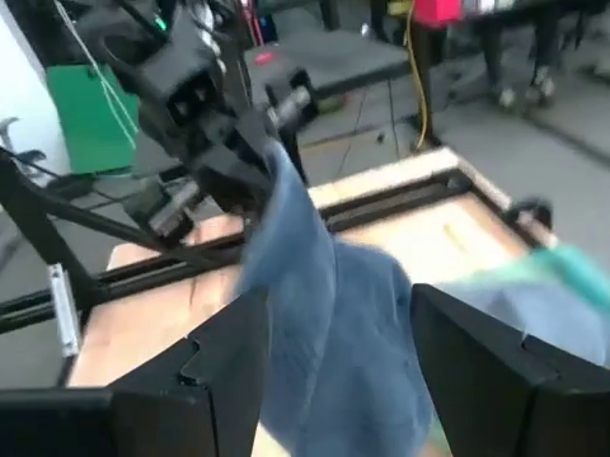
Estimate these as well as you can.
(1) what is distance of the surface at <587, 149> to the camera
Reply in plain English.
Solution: In this image, the depth of the surface at <587, 149> is roughly 229.9 cm.
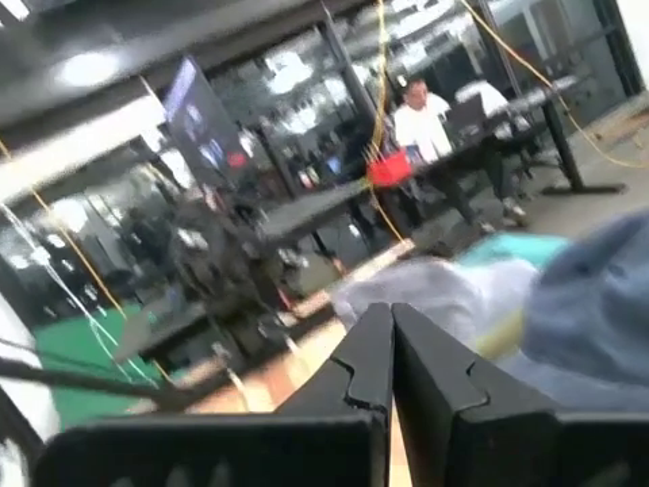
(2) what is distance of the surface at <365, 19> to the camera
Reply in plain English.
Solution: In this image, the depth of the surface at <365, 19> is roughly 377.9 cm.
